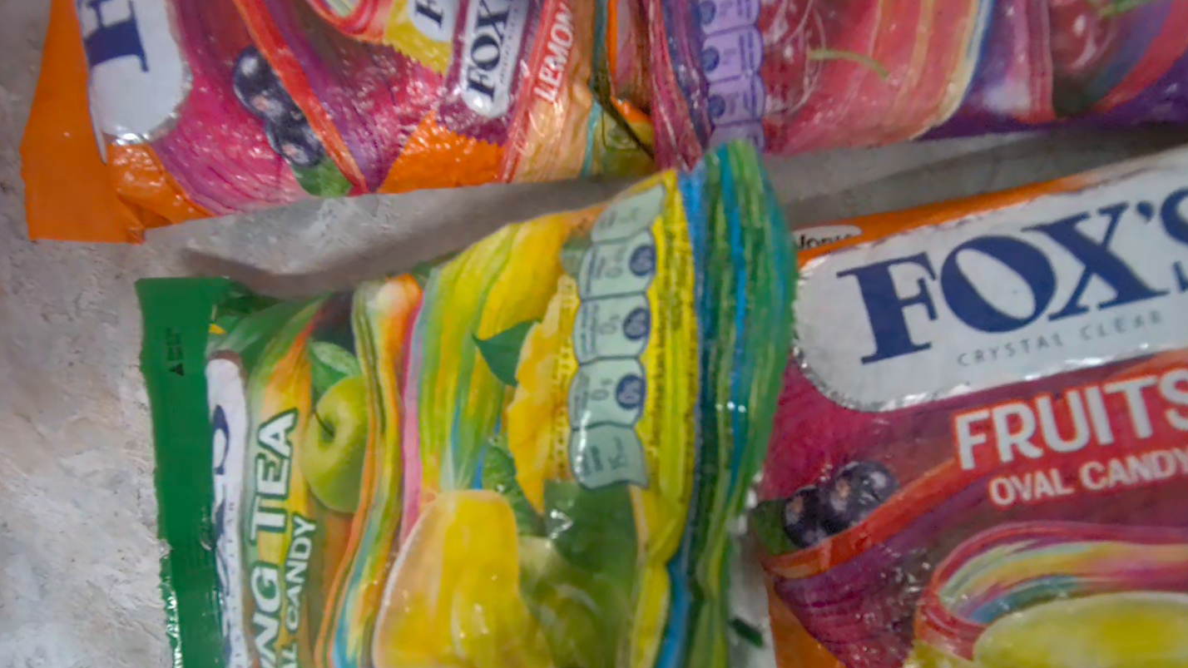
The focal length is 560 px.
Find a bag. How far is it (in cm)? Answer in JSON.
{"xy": [338, 22], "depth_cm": 11.9}
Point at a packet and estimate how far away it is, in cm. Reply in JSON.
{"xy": [1081, 645], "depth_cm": 10.7}
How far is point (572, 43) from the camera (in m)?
0.12
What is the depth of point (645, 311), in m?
0.08
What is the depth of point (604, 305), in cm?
8.3
